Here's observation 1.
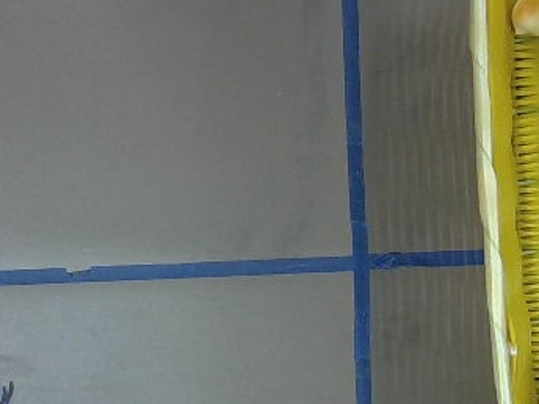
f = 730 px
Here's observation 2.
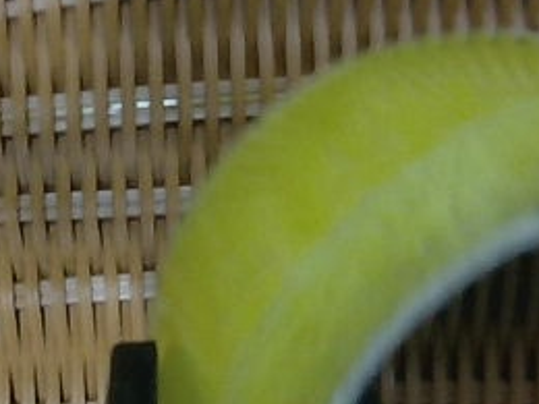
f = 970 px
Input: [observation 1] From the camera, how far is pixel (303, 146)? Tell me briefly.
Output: From the lens, pixel (303, 146) is about 46.6 centimetres away.
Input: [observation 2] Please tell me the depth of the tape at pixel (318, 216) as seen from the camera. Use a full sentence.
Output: The photo places the tape at pixel (318, 216) at a depth of 14.2 centimetres.
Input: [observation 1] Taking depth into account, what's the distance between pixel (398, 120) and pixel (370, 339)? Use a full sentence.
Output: The real-world distance between pixel (398, 120) and pixel (370, 339) is approximately 13.9 centimetres.
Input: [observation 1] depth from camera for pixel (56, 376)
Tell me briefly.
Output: The camera sees pixel (56, 376) at a depth of 46.7 centimetres.
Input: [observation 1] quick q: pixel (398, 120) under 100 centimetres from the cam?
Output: yes
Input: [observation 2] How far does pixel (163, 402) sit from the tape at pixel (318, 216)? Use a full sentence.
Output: From the tape at pixel (318, 216) to pixel (163, 402) it is 4.3 centimetres.
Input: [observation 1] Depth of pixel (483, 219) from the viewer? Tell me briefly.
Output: The depth of pixel (483, 219) is 39.1 centimetres.
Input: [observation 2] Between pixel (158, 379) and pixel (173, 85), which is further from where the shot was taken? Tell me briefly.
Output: For pixel (173, 85) versus pixel (158, 379), the deeper object is pixel (173, 85).
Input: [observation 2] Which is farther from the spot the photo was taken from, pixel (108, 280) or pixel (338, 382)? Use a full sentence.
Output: Measured from the camera, the farther of pixel (108, 280) and pixel (338, 382) is pixel (108, 280).
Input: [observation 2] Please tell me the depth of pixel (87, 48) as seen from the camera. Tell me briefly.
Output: The range from the camera to pixel (87, 48) is 21.3 centimetres.
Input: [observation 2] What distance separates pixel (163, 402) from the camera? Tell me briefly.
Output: The camera is separated from pixel (163, 402) by 15.9 centimetres.
